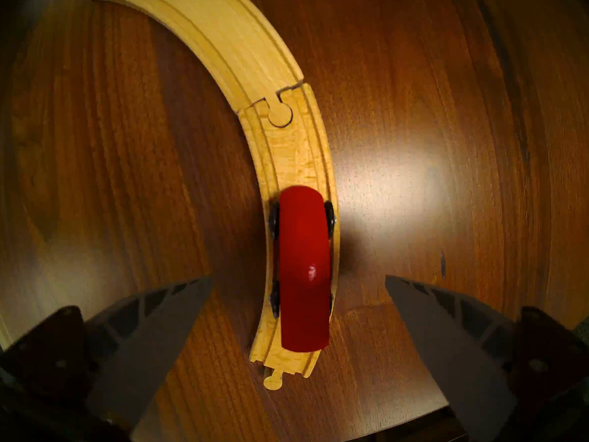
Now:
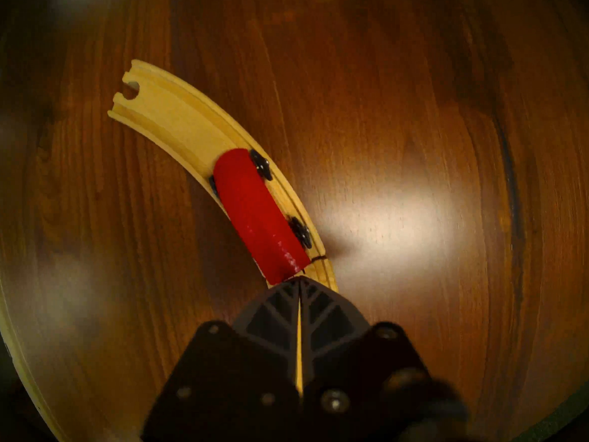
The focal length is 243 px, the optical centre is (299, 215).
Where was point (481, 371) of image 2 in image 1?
[500, 242]
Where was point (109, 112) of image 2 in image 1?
out of view
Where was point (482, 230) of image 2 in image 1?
[474, 71]
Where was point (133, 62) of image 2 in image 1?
out of view
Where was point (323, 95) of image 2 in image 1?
out of view
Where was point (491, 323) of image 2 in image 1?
[502, 180]
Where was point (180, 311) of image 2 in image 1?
[144, 176]
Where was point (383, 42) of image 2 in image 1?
out of view
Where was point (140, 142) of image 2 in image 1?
[108, 10]
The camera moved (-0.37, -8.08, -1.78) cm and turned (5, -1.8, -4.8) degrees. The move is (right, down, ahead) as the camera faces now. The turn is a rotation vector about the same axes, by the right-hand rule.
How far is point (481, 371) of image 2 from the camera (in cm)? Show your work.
Match in image 1: (500, 242)
Lens distortion: too large to triangulate
Depth by eye ≈ 16.2 cm
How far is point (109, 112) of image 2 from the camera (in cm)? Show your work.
Match in image 1: out of view, so can't triangulate
Depth by eye ≈ 13.3 cm
